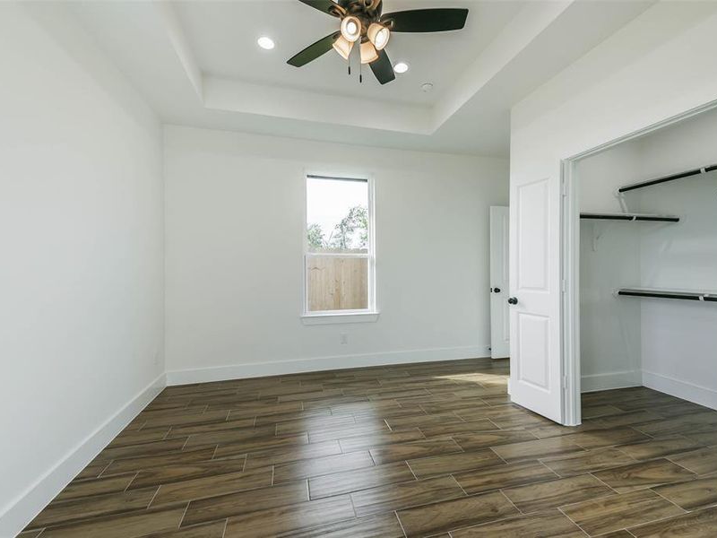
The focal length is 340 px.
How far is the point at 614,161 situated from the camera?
3296mm

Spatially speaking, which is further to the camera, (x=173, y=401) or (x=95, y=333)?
(x=173, y=401)

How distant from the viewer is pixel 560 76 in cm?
259

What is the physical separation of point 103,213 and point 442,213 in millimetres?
3586

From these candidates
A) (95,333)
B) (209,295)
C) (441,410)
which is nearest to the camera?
(95,333)

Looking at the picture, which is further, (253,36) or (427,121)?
(427,121)

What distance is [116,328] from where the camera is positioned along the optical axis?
2.60 meters

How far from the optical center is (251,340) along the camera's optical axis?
3.90 m

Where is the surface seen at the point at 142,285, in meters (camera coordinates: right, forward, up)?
(-1.93, 3.09, -0.15)

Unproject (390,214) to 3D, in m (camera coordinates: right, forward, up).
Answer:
(0.42, 4.30, 0.70)

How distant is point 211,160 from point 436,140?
8.50ft

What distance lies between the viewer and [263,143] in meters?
3.93

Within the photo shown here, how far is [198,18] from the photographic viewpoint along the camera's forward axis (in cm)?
245

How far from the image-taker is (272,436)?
2.50 m

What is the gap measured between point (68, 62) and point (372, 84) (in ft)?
7.60

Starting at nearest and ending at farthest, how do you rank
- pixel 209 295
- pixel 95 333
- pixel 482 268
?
pixel 95 333, pixel 209 295, pixel 482 268

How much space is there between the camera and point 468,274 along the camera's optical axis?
4.55 meters

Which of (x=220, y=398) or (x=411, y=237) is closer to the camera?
(x=220, y=398)

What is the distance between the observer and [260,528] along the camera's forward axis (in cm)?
159

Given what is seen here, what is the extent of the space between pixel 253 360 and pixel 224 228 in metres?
1.54

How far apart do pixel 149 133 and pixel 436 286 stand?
3.59 meters

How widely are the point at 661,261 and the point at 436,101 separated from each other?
9.20ft

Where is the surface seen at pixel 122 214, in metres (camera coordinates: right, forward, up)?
(-1.86, 2.72, 0.43)
